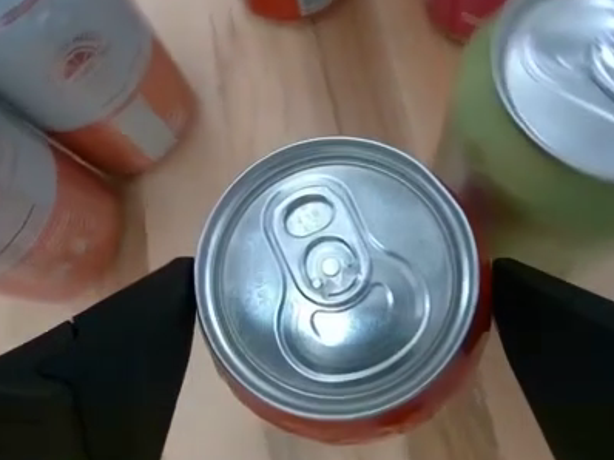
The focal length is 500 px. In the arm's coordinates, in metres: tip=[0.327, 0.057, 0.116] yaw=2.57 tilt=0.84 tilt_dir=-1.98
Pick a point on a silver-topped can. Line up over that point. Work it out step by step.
Silver-topped can: at (344, 273)
Going straight down, the gripper lands at: (345, 284)
Offset right in the picture ~ 0.002 m
Offset up in the picture ~ -0.003 m
Picture right, in the arm's axes = (cos(yaw), sin(yaw)) = (cos(2.57), sin(2.57)) = (-0.841, 0.541)
Picture up, in the arm's axes = (-sin(yaw), cos(yaw)) = (-0.541, -0.841)
Move = offset right * picture right + offset up * picture up = 0.002 * (-0.841, 0.541) + (-0.003) * (-0.541, -0.841) = (0.000, 0.004) m
New position = tip + move = (0.327, 0.057) + (0.000, 0.004) = (0.327, 0.061) m
Distance to move = sqrt(0.000**2 + 0.004**2) = 0.004 m
Lined up before the move (within 0.02 m)? 0.004 < 0.02, so yes
